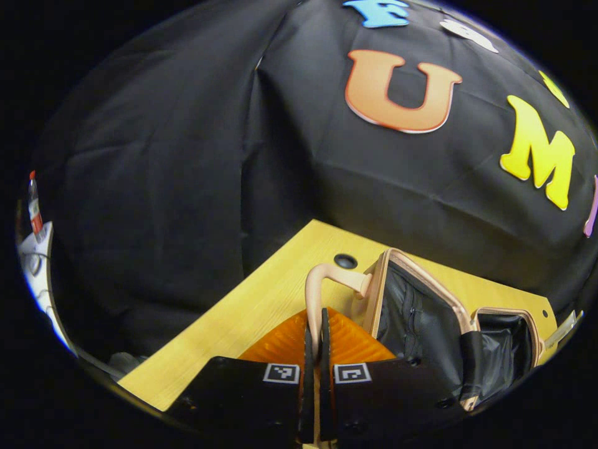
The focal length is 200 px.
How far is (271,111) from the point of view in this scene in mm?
445

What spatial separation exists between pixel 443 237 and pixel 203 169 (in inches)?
25.28

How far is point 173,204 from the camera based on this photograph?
0.436 m

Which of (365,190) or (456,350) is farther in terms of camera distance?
(365,190)

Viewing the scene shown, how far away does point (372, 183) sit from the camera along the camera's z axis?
1.437 ft

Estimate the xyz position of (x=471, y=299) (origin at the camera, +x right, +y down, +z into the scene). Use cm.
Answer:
(40.7, 20.6, 30.4)

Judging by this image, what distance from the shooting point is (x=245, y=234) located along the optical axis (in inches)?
23.21

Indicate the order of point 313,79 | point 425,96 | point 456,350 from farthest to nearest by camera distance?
point 313,79 → point 425,96 → point 456,350

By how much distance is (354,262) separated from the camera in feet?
1.282

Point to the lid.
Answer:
[417,312]

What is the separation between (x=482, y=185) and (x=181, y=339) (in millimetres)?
652

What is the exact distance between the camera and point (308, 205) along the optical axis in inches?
21.31

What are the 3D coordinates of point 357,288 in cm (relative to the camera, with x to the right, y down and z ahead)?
(5.3, 6.8, 17.0)

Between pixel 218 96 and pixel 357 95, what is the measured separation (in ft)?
1.145

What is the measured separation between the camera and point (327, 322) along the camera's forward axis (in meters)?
0.108

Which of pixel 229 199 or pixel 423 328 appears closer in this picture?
pixel 423 328

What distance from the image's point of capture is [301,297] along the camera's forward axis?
28.2 centimetres

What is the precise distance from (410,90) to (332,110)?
0.210 metres

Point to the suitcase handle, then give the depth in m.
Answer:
(313, 291), 0.127 m
